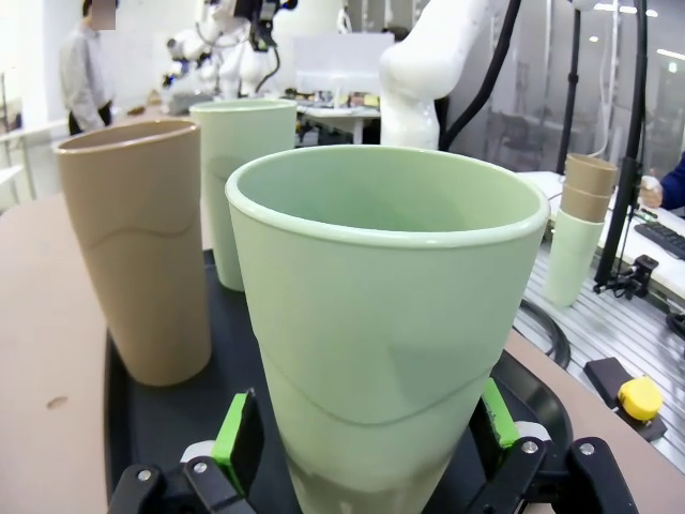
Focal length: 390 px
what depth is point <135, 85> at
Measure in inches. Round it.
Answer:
~157in
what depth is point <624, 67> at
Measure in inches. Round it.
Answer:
~70in
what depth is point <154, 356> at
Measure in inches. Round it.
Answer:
~9in
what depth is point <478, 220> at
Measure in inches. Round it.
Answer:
~4in
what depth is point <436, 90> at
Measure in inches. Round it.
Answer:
~24in
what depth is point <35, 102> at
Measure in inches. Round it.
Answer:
~99in
